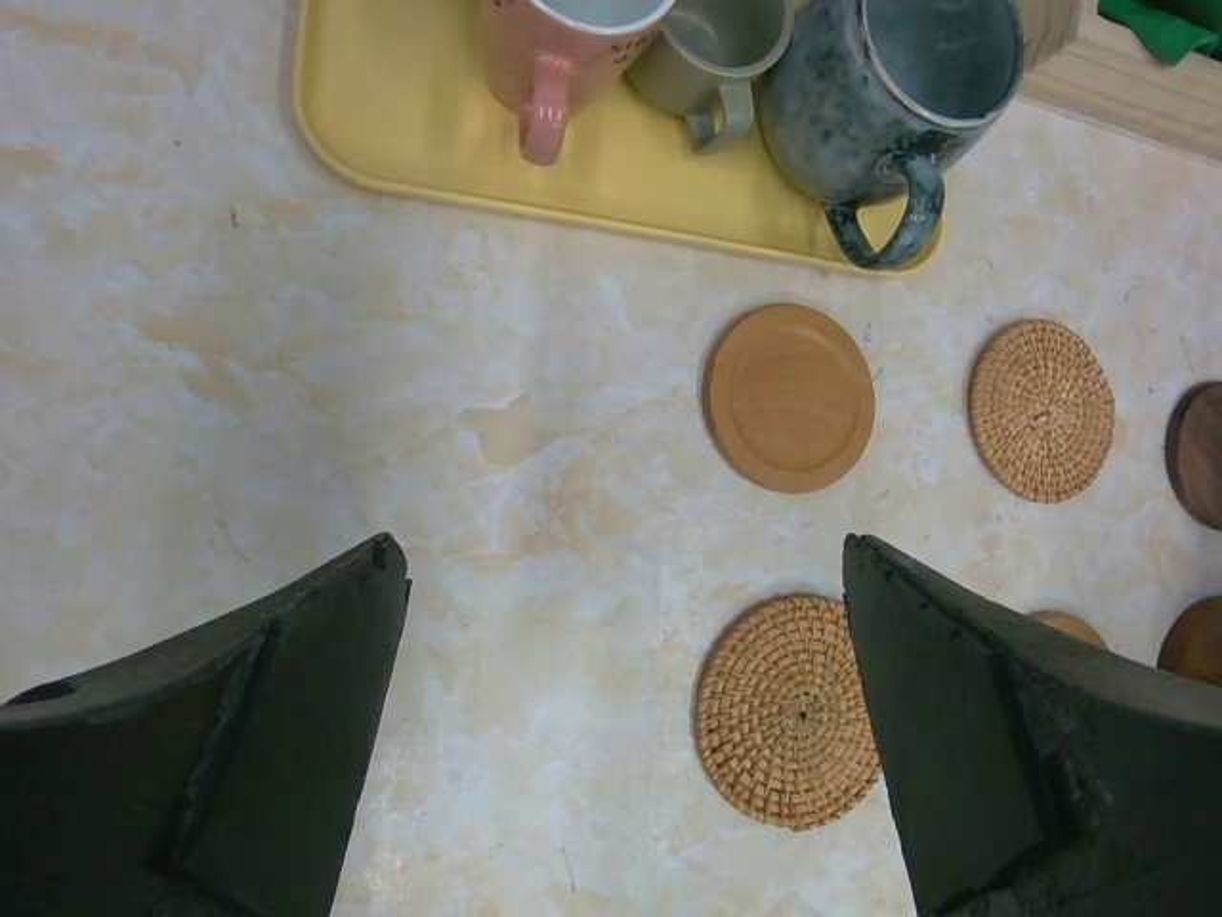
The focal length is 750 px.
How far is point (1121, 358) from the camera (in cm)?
42.7
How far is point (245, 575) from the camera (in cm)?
28.2
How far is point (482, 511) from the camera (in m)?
0.311
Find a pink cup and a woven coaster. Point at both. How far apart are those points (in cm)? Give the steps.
Pink cup: at (556, 58), depth ≈ 25.5 cm
Woven coaster: at (787, 709), depth ≈ 34.4 cm
Gap in the image plane ≈ 27.3 cm
Depth gap = 34.4 - 25.5 = 8.9 cm
Straight-line distance = √(gap in the image plane² + depth gap²) = √(27.3² + 8.9²) = 28.7 cm
